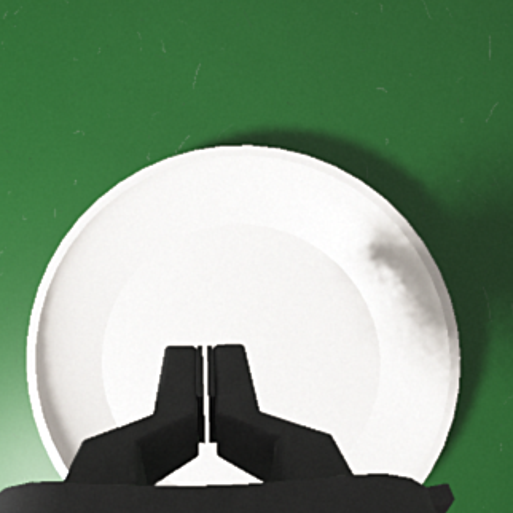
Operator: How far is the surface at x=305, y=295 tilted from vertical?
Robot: about 90°
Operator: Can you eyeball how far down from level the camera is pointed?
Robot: about 81°
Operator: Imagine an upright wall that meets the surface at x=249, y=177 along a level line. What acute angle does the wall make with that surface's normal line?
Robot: about 35°
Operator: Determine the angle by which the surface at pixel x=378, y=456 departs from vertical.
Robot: about 63°
